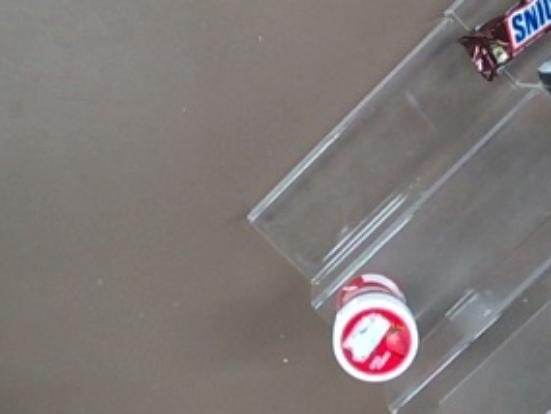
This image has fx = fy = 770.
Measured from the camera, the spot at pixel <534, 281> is 607 millimetres away.
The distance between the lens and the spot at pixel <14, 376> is 678 millimetres.
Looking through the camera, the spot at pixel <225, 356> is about 654 millimetres away.
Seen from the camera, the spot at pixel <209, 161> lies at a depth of 635 millimetres.
